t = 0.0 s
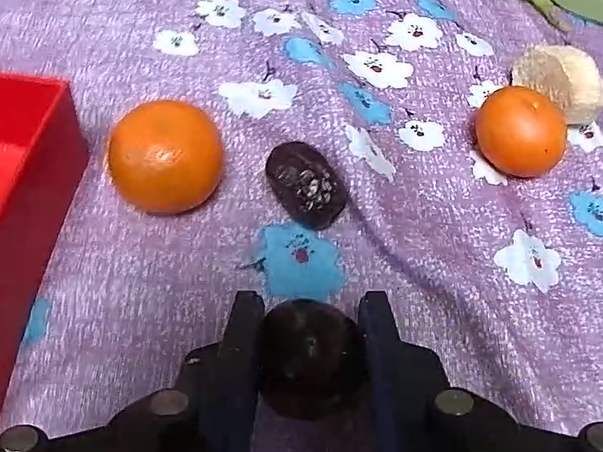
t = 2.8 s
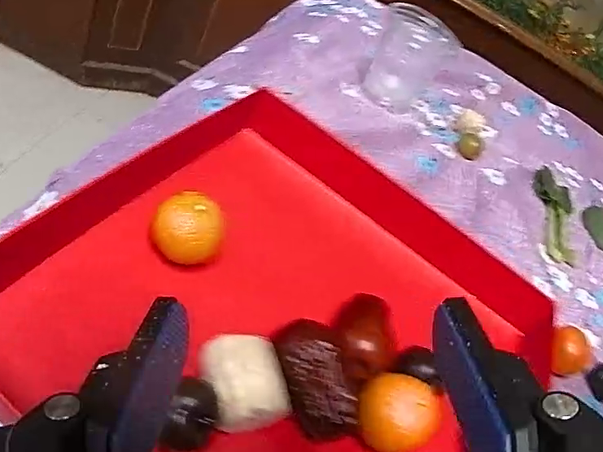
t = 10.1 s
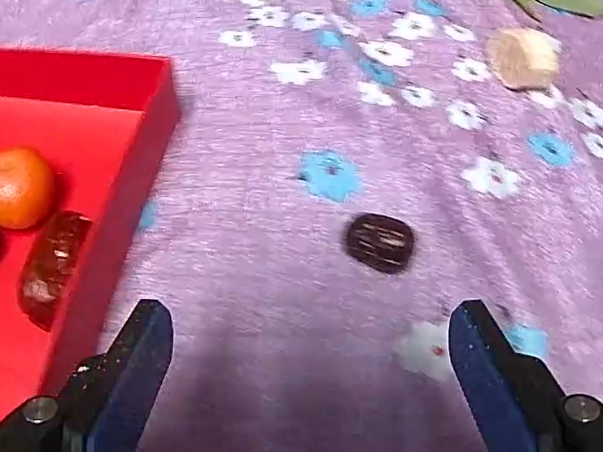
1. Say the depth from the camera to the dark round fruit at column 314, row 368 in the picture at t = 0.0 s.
0.10 m.
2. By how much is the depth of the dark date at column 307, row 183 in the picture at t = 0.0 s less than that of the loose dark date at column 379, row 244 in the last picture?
0.03 m.
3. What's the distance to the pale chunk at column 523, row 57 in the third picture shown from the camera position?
0.24 m.
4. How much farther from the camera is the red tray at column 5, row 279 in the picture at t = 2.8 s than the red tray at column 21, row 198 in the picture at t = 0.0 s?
0.05 m.
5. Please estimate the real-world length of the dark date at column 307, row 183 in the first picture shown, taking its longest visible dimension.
0.03 m.
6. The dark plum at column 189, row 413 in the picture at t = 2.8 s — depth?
0.15 m.
